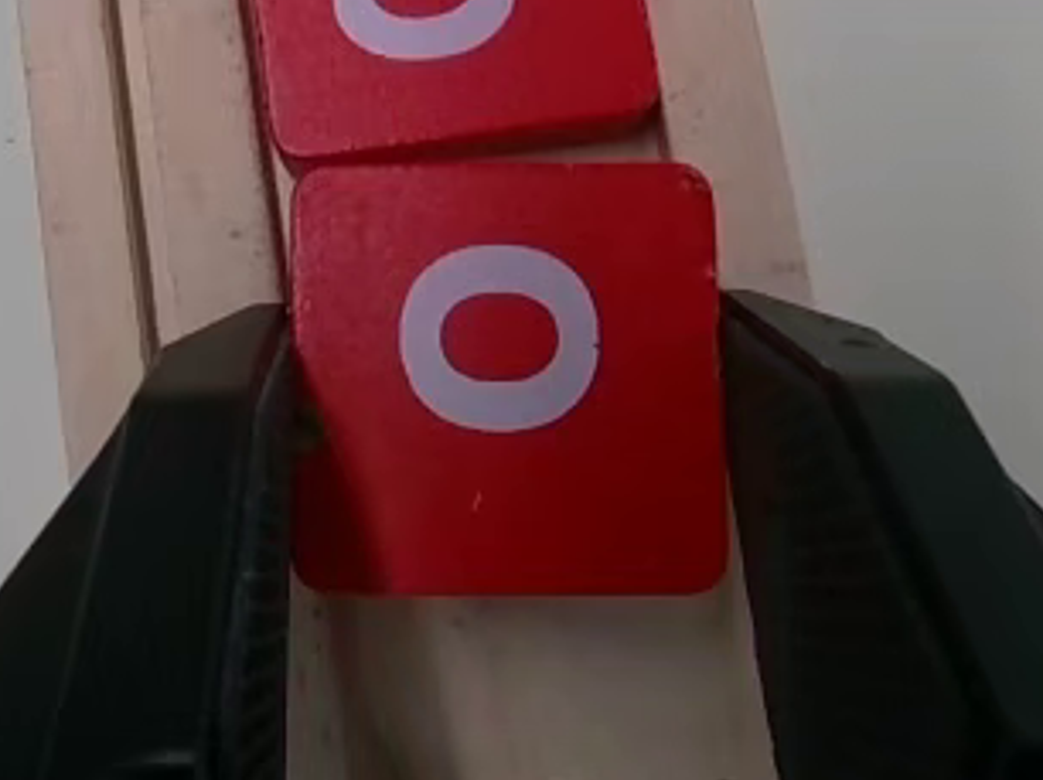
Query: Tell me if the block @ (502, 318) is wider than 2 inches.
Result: no
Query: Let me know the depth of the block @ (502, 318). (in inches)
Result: about 3.7 inches
